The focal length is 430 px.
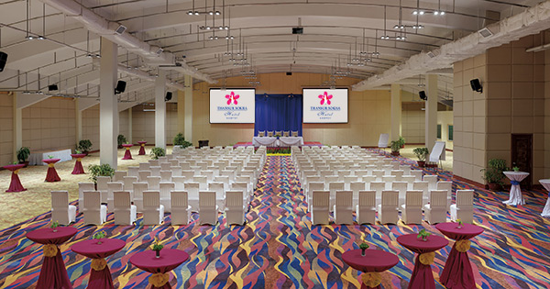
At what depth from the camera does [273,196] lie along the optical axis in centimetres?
1384

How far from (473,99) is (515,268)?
9973mm

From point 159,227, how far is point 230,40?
12.3m

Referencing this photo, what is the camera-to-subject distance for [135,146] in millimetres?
40500

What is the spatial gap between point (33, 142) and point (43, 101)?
102 inches

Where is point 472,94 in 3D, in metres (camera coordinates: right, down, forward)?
(7.37, -1.88, 15.98)

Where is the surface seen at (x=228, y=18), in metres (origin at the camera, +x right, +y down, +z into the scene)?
(-1.58, -4.29, 14.62)

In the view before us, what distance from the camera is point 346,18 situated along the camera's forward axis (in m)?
14.7

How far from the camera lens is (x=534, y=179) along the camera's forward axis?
48.9 ft

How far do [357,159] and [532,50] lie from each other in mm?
7442

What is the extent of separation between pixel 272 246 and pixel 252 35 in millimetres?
12626

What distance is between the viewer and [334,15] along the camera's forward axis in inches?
569

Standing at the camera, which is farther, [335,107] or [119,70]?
[335,107]

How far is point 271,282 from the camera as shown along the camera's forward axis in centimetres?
664

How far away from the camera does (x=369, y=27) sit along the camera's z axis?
16.7 meters

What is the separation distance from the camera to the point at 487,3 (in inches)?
536

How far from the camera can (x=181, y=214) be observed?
32.9ft

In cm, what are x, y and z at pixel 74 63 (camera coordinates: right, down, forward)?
(-962, -387, 2058)

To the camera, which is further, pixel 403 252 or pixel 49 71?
pixel 49 71

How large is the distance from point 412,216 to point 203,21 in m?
10.4

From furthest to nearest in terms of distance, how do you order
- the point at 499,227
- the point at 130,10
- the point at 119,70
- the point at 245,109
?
the point at 245,109
the point at 119,70
the point at 130,10
the point at 499,227

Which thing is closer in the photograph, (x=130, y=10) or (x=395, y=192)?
(x=395, y=192)

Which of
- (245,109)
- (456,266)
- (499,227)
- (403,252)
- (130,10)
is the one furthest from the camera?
(245,109)
